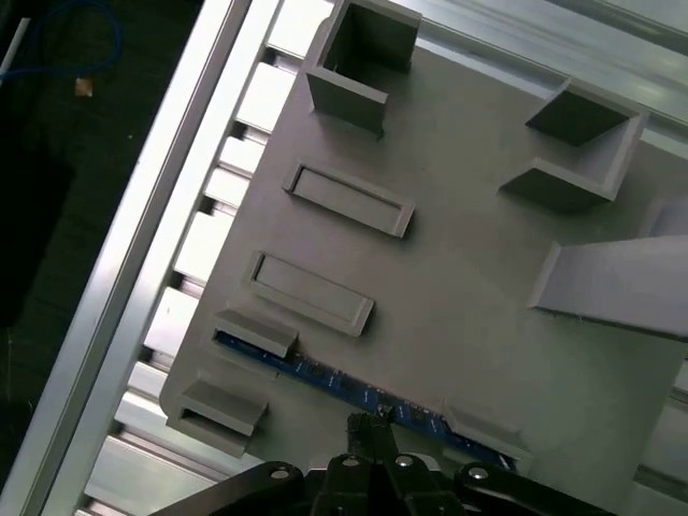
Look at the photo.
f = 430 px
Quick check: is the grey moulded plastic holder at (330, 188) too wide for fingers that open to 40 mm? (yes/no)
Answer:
No.
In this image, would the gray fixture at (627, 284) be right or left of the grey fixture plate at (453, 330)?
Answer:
Right.
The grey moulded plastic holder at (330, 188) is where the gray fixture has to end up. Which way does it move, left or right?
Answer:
Left.
